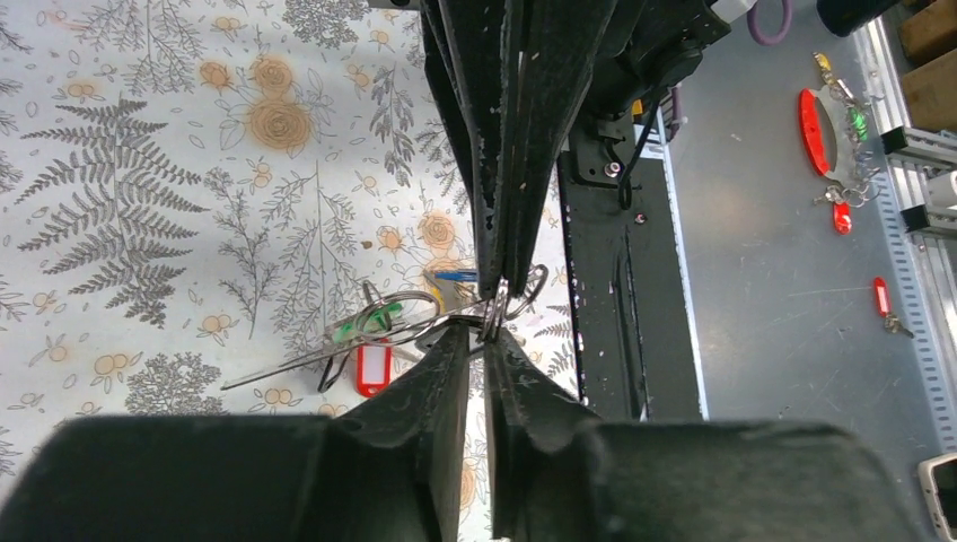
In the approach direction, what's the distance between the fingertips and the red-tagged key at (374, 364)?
85mm
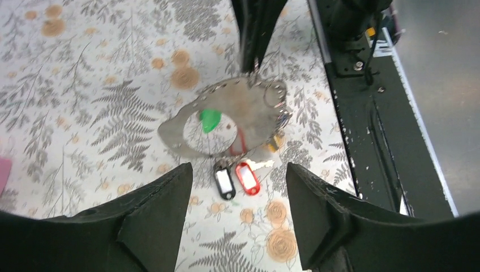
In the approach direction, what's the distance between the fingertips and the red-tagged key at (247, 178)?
96mm
